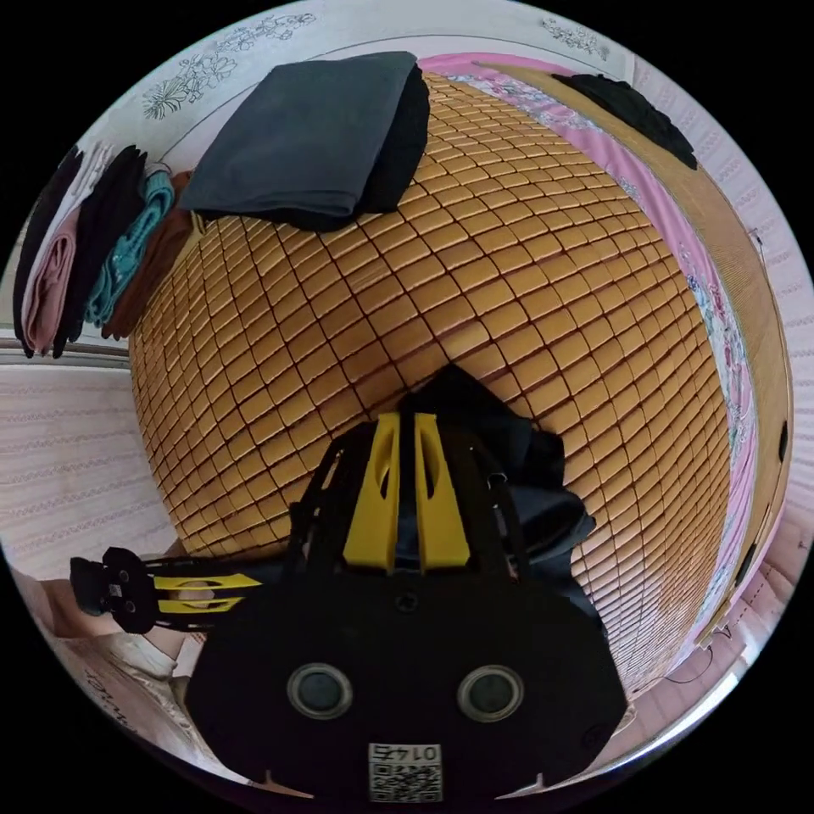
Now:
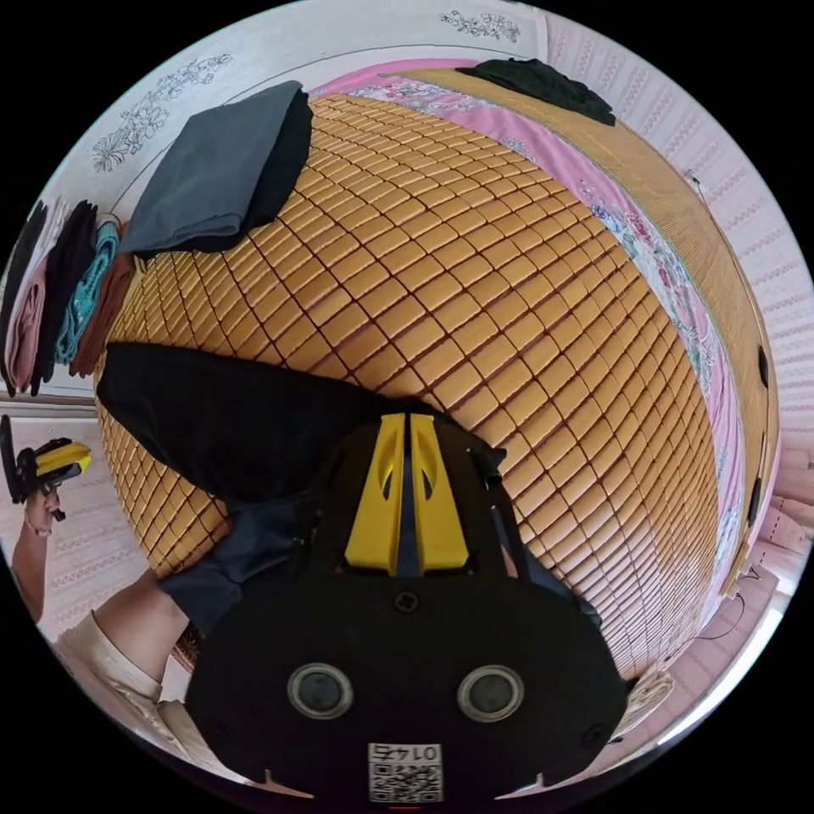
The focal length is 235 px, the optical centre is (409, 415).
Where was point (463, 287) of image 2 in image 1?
[579, 328]
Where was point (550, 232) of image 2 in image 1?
[647, 283]
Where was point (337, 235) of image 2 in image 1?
[459, 237]
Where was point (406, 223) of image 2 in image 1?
[528, 239]
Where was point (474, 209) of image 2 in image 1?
[590, 243]
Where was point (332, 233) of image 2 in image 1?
[453, 233]
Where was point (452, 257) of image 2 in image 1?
[572, 294]
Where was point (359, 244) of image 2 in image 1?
[484, 255]
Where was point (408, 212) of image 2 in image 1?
[531, 229]
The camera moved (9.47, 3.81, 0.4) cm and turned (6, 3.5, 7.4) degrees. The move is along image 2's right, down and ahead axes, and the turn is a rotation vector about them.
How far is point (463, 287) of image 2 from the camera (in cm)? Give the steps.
Same point in image 1: (579, 328)
Lens distortion: too large to triangulate
Depth by eye ≈ 20.6 cm
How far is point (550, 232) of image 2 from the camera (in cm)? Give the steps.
Same point in image 1: (647, 283)
Lens distortion: too large to triangulate
Depth by eye ≈ 20.4 cm
